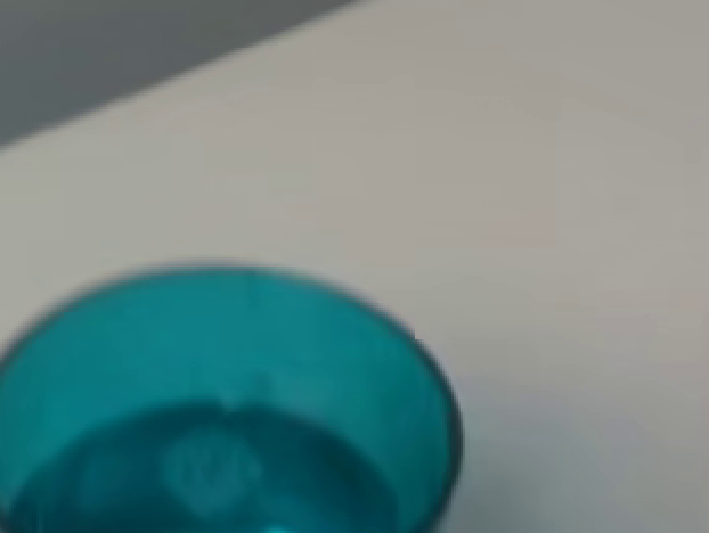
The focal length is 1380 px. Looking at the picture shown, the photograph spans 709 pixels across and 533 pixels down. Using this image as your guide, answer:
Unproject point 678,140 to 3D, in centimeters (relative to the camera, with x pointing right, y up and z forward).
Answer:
(10.3, 4.1, 44.9)

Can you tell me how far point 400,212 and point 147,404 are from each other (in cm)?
14.8

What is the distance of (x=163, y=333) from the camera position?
0.268 meters

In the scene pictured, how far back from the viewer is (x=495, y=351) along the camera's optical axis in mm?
360

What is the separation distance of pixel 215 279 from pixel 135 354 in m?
0.021

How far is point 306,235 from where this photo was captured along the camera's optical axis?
15.37 inches

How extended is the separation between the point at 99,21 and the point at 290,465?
1.063 ft

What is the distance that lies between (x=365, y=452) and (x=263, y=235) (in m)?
0.128

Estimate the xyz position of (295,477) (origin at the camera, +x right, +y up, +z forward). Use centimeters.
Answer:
(-1.2, -4.2, 28.2)

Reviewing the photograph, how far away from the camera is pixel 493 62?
47.8 centimetres

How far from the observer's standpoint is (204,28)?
600 millimetres

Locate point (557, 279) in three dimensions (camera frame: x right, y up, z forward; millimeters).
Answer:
(55, -3, 387)

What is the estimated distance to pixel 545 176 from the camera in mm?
426

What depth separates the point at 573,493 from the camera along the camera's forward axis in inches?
12.84

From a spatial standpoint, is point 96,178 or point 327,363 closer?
point 327,363

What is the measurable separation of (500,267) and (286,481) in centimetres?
12.6

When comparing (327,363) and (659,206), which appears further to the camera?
(659,206)

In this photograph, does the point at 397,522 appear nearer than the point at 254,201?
Yes

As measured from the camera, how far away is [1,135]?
21.92 inches

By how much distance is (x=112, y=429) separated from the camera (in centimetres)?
27.0

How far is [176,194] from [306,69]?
0.086 metres
